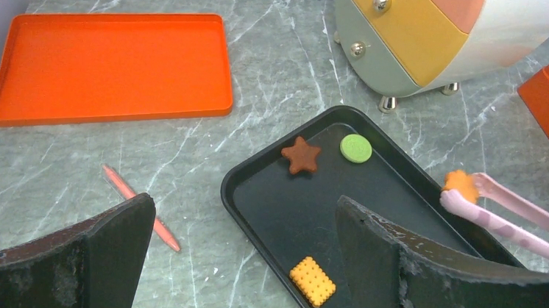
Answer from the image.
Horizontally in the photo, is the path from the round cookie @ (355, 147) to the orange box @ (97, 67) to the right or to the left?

left

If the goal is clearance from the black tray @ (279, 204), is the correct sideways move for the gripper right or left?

left

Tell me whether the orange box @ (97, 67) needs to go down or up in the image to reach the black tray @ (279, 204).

down

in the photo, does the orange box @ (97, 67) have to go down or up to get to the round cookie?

down

